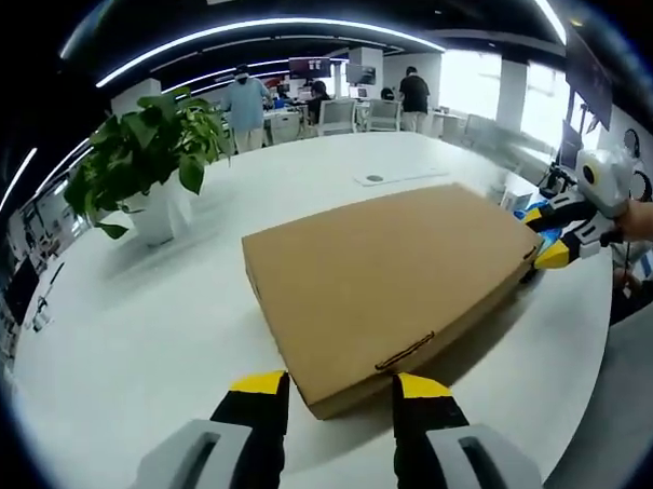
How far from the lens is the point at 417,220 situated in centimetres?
19.6

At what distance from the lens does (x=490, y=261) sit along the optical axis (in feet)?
0.489

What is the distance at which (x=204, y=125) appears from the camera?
349 mm

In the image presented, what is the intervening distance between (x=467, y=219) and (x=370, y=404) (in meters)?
0.198

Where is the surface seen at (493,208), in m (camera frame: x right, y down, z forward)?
(0.199, -0.049, 0.218)

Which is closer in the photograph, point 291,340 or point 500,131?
point 291,340

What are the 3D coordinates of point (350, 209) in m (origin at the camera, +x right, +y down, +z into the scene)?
(0.022, -0.033, 0.216)

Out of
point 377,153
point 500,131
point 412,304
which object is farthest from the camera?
point 500,131

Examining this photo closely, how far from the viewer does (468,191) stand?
0.820 ft

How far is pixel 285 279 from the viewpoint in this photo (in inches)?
5.90

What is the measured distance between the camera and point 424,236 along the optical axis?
17.7cm

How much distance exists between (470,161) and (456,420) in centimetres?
92.0

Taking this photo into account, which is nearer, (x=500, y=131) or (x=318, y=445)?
(x=318, y=445)

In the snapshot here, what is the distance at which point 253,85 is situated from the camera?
1.947 m

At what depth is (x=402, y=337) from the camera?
10.9 cm

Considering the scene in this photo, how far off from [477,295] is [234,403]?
6.02 inches

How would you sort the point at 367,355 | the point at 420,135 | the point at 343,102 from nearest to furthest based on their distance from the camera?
the point at 367,355 < the point at 420,135 < the point at 343,102

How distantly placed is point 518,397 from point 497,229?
7.02 inches

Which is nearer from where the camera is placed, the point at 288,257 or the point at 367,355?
the point at 367,355

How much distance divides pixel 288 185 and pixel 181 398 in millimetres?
475

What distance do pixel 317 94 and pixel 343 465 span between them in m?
2.926

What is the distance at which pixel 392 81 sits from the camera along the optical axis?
4.269 metres

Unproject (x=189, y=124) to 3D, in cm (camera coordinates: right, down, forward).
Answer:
(-25.9, -23.2, 32.8)
